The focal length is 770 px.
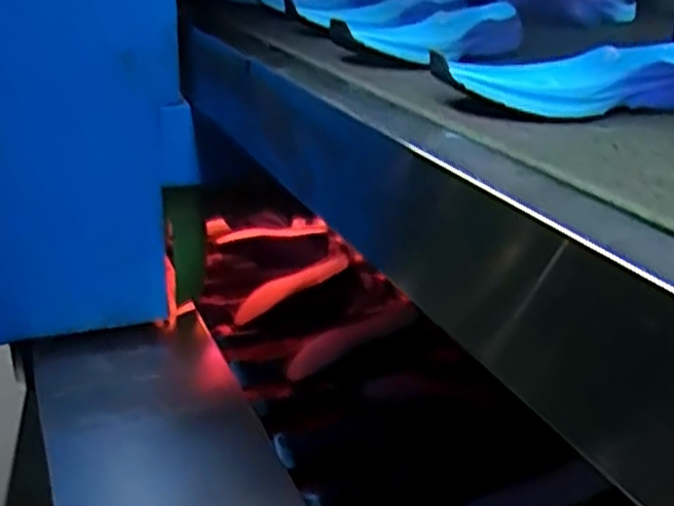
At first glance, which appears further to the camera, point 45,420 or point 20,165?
point 20,165

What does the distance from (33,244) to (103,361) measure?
196 mm

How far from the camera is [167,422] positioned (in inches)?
33.22

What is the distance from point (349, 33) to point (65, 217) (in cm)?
54.5

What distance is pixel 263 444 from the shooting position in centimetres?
86.8

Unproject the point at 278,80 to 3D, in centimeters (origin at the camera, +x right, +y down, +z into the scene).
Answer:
(-4.6, -13.5, 61.4)

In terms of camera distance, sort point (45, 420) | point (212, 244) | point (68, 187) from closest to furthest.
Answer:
point (45, 420) < point (68, 187) < point (212, 244)

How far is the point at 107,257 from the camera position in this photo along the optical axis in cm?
113.2

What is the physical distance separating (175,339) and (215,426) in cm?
17.6

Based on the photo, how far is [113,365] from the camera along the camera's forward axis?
910mm

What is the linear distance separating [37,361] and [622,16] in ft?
2.912

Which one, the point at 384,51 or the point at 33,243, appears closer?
the point at 384,51

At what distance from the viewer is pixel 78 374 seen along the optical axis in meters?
0.897

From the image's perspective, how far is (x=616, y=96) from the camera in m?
0.578

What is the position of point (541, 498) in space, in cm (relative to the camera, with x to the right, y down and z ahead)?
(20.3, 24.3, 76.2)

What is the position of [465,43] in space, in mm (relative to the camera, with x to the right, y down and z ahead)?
(125, -202, 768)

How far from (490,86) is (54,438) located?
1.835 ft

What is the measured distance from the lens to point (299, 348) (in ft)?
3.518

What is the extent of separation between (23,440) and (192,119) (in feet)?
1.488

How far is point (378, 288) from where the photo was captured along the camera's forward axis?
1182 mm

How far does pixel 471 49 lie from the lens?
0.772m

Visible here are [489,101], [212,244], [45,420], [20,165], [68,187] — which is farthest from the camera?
[212,244]

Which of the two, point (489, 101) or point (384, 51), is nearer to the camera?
point (489, 101)
